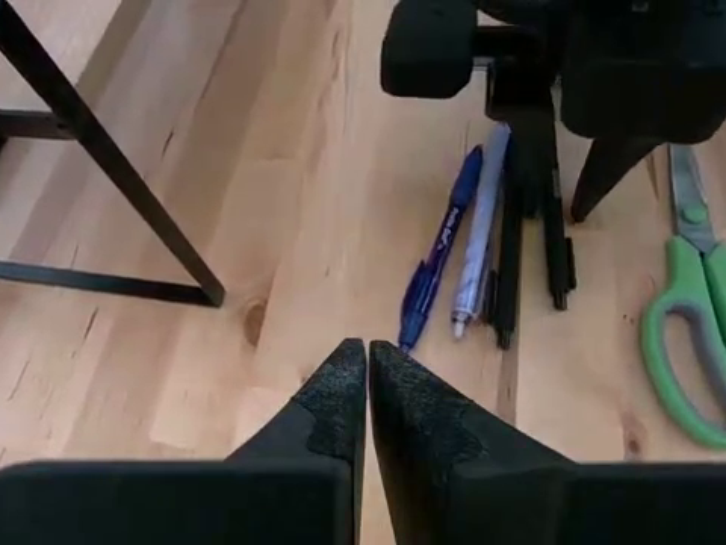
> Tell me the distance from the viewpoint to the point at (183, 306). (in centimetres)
~26.9 cm
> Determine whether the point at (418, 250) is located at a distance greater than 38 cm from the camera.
no
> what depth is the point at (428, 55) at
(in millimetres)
~210 mm
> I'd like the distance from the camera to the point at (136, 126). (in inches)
~13.1 in
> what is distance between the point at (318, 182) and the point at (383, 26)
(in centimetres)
~14.2 cm
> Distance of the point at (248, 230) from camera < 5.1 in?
no
